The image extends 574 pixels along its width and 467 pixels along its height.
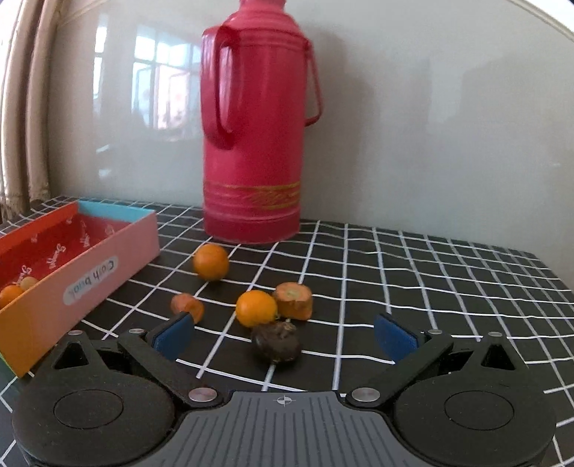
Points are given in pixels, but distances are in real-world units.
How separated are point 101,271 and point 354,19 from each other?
514mm

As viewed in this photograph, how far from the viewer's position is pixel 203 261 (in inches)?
10.27

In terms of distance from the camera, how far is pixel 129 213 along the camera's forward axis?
0.309m

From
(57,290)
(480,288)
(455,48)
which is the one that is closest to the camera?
(57,290)

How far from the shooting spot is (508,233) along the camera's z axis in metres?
0.417

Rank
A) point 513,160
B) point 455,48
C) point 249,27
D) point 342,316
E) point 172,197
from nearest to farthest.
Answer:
point 342,316
point 249,27
point 455,48
point 513,160
point 172,197

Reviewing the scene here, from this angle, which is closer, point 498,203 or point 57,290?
point 57,290

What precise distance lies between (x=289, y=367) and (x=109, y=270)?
191mm

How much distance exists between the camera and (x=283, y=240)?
0.382 m

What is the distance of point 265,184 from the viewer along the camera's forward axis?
1.135ft

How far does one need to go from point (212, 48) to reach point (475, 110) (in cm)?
42.6

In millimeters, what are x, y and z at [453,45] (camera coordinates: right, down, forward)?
(291, -332, 334)

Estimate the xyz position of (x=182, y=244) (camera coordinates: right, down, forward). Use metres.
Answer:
(-0.140, 0.013, 0.355)

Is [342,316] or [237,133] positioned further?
[237,133]

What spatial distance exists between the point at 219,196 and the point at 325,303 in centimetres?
19.7

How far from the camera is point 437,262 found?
34.5 centimetres

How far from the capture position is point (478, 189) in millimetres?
409

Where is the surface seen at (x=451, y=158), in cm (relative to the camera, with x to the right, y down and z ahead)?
(28.2, -13.2, 40.6)

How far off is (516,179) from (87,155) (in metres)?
0.947

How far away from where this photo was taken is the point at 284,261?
32.7 cm

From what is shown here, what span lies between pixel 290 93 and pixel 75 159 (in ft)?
1.984

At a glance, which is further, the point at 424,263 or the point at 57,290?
the point at 424,263

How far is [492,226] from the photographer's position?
42.2cm
